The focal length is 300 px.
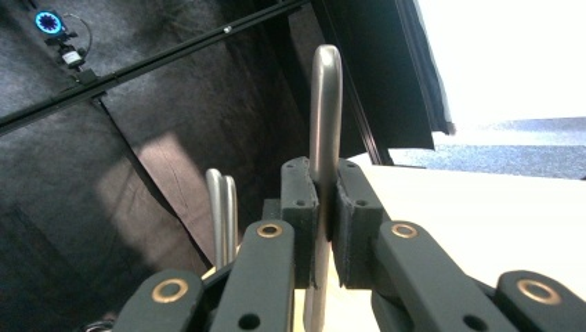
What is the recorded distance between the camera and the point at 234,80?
51.18 inches

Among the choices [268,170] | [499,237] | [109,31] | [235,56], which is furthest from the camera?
[268,170]

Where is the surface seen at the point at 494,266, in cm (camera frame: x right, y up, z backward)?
(21.5, -10.8, -31.8)

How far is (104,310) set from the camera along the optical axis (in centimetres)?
109.5

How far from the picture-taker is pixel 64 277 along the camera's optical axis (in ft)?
3.351

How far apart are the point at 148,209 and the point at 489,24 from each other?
70.17 inches

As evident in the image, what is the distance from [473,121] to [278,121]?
3.954 ft

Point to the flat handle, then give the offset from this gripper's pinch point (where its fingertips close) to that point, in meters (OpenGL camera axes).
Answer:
[325, 104], offset (0.000, 0.024, 0.028)

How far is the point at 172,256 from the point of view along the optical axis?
1236 mm

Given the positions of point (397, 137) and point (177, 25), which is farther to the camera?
point (397, 137)

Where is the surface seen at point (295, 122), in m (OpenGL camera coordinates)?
(0.013, 0.216, -1.509)

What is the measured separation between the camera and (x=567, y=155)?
1.293m

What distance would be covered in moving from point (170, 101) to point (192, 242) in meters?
0.596

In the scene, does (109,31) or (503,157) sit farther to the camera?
(503,157)

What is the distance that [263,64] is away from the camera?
1.374m

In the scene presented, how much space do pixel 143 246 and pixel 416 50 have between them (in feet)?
5.790

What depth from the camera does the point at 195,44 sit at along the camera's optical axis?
117.1 centimetres

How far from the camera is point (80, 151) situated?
104.0cm
